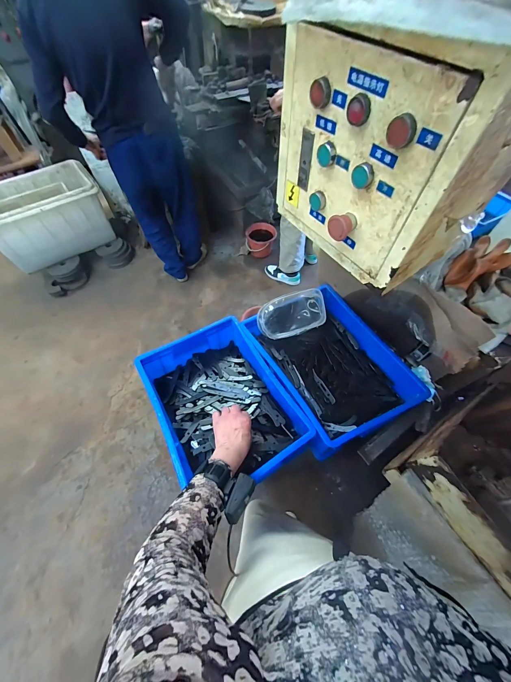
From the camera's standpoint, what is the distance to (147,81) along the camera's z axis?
1.02 metres

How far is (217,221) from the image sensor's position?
6.979 feet

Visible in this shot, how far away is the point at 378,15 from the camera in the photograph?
24.2 cm

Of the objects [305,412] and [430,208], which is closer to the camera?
[430,208]

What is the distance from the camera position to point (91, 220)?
1.71 m

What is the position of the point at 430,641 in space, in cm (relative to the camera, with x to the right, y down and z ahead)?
(13.8, 23.7, 20.7)

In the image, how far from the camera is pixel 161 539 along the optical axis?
0.31 meters

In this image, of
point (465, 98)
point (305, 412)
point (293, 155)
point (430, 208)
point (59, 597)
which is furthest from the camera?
point (59, 597)

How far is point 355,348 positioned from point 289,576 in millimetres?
568

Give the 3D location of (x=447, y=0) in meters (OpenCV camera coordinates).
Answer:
(0.167, -0.297, 0.229)

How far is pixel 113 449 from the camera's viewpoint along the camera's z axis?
50.81 inches

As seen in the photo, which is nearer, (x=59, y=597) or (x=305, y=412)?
(x=305, y=412)

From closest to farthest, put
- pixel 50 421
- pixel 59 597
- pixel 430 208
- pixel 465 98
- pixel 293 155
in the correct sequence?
pixel 465 98
pixel 430 208
pixel 293 155
pixel 59 597
pixel 50 421

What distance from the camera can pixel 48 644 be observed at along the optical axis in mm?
931

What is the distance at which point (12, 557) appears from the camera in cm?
107.7

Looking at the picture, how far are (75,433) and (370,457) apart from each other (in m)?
1.34

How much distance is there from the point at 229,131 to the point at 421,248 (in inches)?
64.74

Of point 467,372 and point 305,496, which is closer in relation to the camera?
point 467,372

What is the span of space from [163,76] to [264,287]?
117.3 cm

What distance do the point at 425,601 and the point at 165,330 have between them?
5.189 feet

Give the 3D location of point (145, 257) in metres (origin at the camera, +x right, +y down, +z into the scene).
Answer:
(-0.837, -0.631, 1.994)

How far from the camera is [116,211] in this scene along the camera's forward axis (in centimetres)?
203.3

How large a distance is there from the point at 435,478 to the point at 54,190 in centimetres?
249.3
